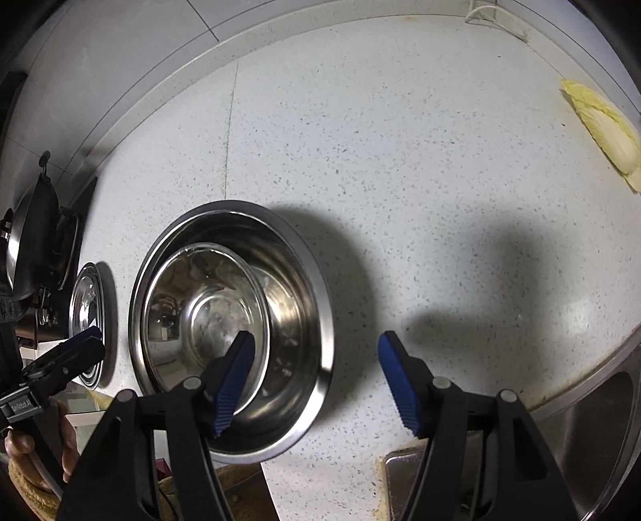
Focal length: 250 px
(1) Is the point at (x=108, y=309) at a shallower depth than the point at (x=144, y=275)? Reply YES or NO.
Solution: NO
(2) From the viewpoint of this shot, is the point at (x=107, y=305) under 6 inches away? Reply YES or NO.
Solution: NO
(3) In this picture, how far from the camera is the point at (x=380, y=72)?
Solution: Roughly 8.7 inches.
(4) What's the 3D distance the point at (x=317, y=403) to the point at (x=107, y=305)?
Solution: They're about 13.8 inches apart.
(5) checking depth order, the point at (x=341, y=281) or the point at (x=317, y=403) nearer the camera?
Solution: Looks like the point at (x=317, y=403).
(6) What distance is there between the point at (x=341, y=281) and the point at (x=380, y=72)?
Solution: ~10.2 inches
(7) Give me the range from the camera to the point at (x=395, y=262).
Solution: Roughly 7.0 inches from the viewpoint.
